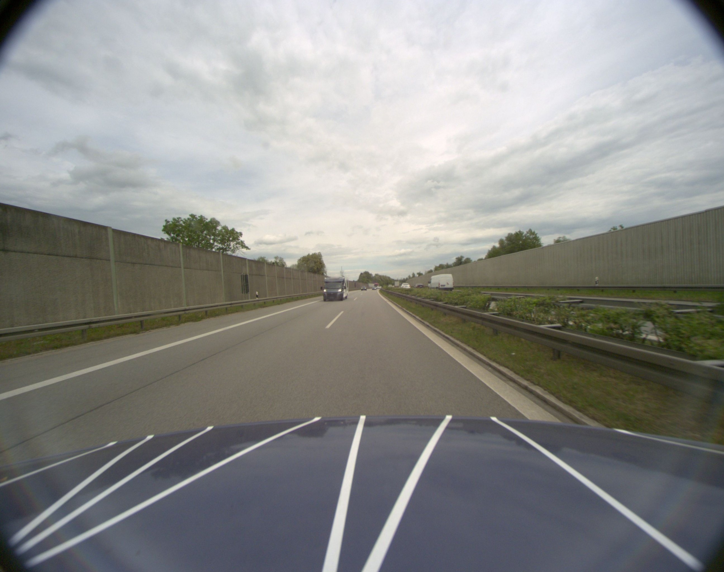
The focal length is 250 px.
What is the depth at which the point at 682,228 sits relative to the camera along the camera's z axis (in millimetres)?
13950

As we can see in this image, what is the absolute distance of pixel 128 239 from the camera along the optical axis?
1138 centimetres

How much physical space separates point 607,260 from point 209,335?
83.1 ft

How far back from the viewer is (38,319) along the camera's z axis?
8.10 metres

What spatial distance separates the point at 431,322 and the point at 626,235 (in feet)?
56.9

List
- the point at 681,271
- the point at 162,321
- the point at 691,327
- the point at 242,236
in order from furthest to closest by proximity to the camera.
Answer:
the point at 242,236
the point at 681,271
the point at 162,321
the point at 691,327

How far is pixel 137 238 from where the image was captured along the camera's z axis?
1182 cm

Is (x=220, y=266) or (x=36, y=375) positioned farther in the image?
(x=220, y=266)

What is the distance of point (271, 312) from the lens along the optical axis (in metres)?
17.2

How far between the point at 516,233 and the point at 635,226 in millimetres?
67191

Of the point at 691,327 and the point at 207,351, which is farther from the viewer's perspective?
the point at 207,351

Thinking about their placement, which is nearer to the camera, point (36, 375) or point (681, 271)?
point (36, 375)

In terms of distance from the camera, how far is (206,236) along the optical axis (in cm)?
4164

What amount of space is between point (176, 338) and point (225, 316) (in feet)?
22.0

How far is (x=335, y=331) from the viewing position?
944 centimetres

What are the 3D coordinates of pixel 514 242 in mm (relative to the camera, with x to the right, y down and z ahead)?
(45984, -14277, 77461)

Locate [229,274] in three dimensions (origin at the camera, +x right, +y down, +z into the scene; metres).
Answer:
(-10.25, -1.11, 19.43)

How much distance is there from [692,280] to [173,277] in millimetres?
28083

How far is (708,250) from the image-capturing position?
13.0 meters

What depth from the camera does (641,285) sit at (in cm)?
1623

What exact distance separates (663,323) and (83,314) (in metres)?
15.6

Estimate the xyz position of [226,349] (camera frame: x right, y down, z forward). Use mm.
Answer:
(-3796, 1674, 7035)

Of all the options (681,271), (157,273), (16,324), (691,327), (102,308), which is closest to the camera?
(691,327)
